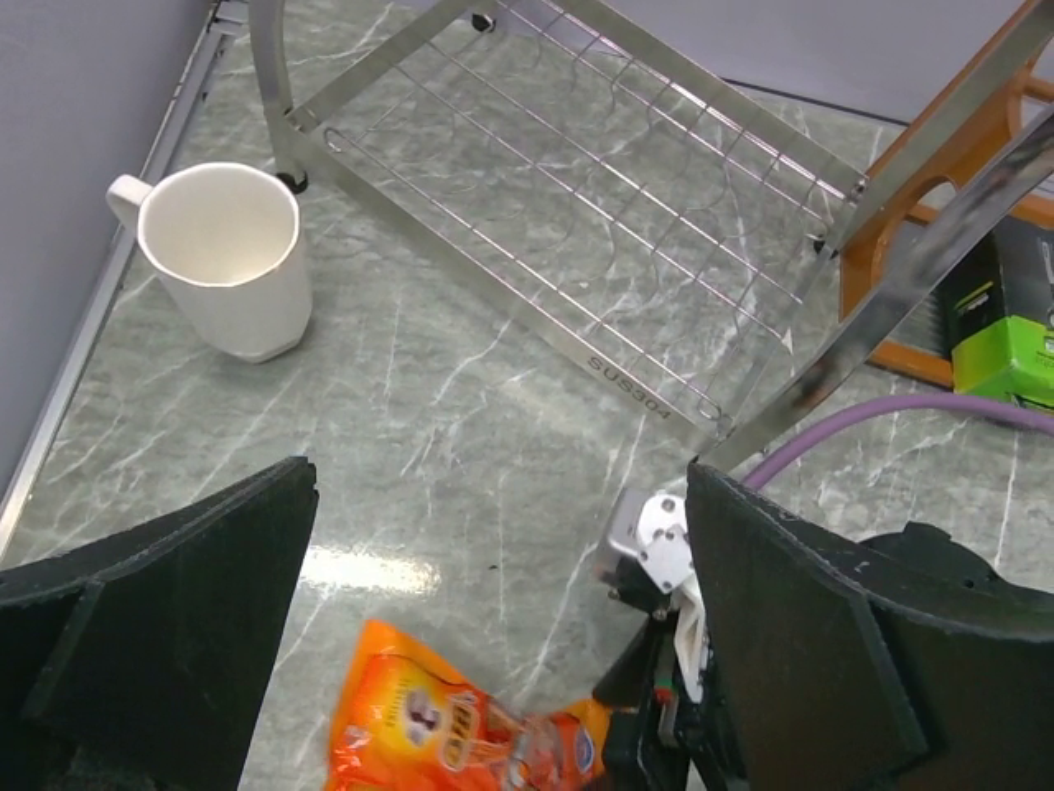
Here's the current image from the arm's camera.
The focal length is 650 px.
The width of the mug is 8.4 cm.
The mug lies at roughly 39.2 cm from the camera.
Measured along its longest side, the mug is about 12.1 cm.
